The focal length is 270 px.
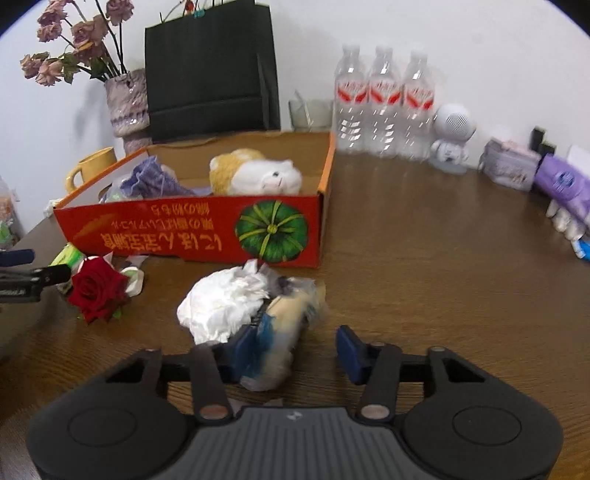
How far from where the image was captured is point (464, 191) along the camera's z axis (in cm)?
37.6

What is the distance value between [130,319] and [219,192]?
195 millimetres

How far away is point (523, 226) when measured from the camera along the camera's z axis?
0.296 m

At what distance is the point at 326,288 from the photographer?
0.729 ft

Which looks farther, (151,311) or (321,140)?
(321,140)

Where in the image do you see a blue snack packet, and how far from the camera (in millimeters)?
(284, 332), 137 millimeters

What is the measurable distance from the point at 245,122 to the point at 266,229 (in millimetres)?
327

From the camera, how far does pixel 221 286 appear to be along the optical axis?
0.177 metres

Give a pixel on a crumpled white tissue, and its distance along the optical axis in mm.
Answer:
(221, 302), 169 mm

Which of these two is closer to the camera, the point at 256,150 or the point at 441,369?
the point at 441,369

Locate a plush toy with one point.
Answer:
(258, 173)

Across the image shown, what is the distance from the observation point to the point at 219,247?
23.6cm

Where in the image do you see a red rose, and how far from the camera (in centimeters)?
(97, 288), 18.7 centimeters

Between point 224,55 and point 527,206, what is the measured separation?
595mm

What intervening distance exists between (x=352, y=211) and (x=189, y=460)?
1.027ft

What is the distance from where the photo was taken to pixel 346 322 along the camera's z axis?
0.195m

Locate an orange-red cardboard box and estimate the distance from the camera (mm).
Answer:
[184,236], 234 mm

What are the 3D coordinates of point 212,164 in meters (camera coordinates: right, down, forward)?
(-0.105, -0.128, 0.322)

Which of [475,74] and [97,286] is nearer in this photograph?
[97,286]

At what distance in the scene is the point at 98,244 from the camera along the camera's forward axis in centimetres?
26.3

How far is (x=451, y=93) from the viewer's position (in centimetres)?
40.9

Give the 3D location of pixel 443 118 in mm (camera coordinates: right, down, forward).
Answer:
(272, -271, 399)
